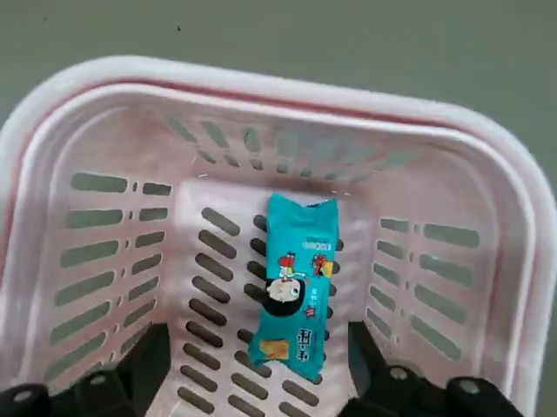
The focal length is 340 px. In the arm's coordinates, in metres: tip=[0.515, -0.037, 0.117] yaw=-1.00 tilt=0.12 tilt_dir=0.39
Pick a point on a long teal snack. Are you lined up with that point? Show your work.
Long teal snack: pixel (298, 287)
Going straight down, the gripper lands at: (265, 289)
Offset right in the picture ≈ 0.022 m
Offset up in the picture ≈ 0.001 m
Picture right, in the arm's axes = (cos(yaw), sin(yaw)) = (cos(-1.00), sin(-1.00)) = (0.540, -0.841)
Picture up, in the arm's axes = (-sin(yaw), cos(yaw)) = (0.841, 0.540)
Move = offset right × picture right + offset up × picture up = 0.022 × (0.540, -0.841) + 0.001 × (0.841, 0.540) = (0.013, -0.018) m
Goal = tip + move = (0.515, -0.037) + (0.013, -0.018) = (0.528, -0.055) m
Distance to move = √(0.013² + (-0.018)²) = 0.022 m
Lined up (within 0.02 m)? 0.022 ≥ 0.02, so no
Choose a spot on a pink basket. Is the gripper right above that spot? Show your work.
Pink basket: pixel (499, 148)
Going straight down, the gripper lands at: (265, 289)
Offset right in the picture ≈ 0.084 m
Offset up in the picture ≈ 0.075 m
Picture right, in the arm's axes = (cos(yaw), sin(yaw)) = (cos(-1.00), sin(-1.00)) = (0.540, -0.841)
Picture up, in the arm's axes = (-sin(yaw), cos(yaw)) = (0.841, 0.540)
Move = offset right × picture right + offset up × picture up = 0.084 × (0.540, -0.841) + 0.075 × (0.841, 0.540) = (0.108, -0.030) m
Goal = tip + move = (0.515, -0.037) + (0.108, -0.030) = (0.623, -0.067) m
Distance to move = √(0.108² + (-0.030)²) = 0.112 m
Lined up (within 0.02 m)? 0.112 ≥ 0.02, so no
